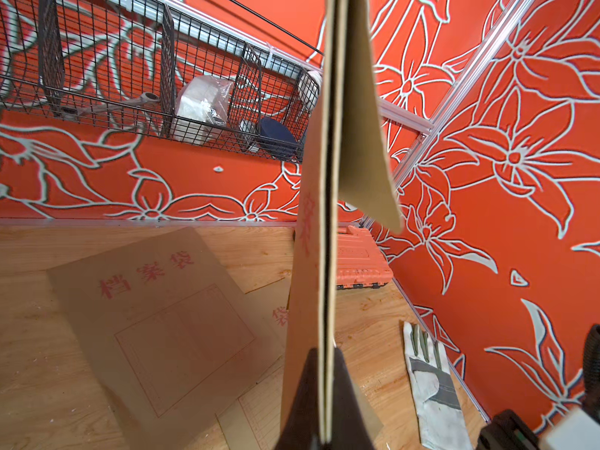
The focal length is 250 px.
Along the camera's viewing axis, pixel <346, 230> is 78.4 cm out.
Between pixel <460, 323> and pixel <453, 72>, the distance is 65.8 cm.
In this photo, of pixel <460, 323> and pixel <288, 83>, the one closer to the camera is pixel <288, 83>.
Looking at pixel <453, 72> and pixel <164, 163>, the camera sits closer to pixel <164, 163>.
Pixel <461, 56> has a depth from the camera of 61.0 cm.
Looking through the camera, pixel <495, 186> is about 61.3 cm away.
